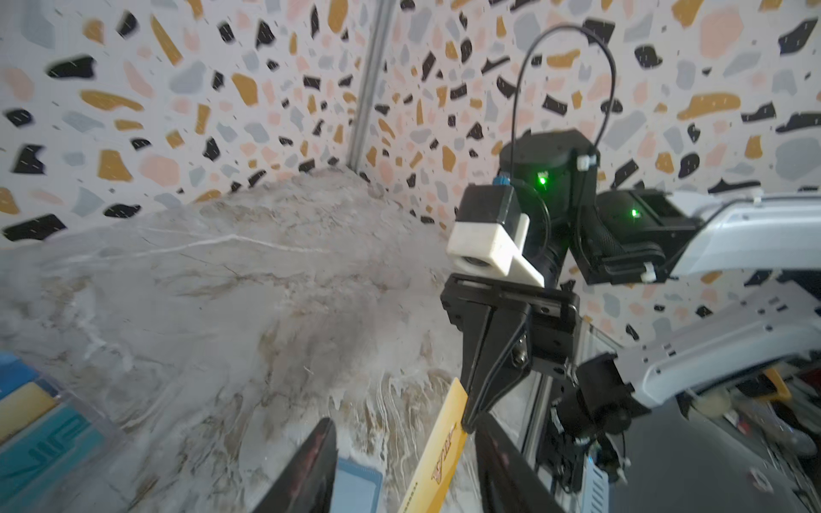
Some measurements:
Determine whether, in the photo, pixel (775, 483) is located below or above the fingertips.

Below

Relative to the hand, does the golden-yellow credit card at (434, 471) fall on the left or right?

Right

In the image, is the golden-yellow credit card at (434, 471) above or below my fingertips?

Below

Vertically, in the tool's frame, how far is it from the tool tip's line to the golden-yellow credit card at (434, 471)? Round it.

Down 8 cm

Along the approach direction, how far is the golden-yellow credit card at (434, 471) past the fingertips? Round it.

4 cm

